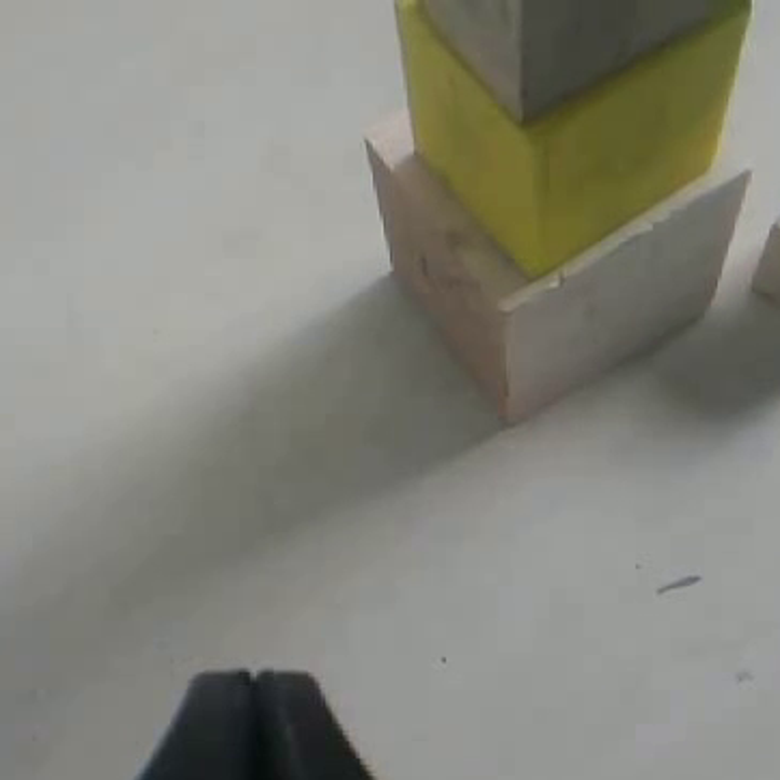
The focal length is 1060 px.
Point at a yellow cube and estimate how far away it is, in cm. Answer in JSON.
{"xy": [550, 184], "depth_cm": 26.4}
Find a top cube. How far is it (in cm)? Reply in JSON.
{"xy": [537, 52], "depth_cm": 22.9}
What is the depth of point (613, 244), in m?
0.30
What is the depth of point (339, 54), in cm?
45.0
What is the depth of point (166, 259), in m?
0.43
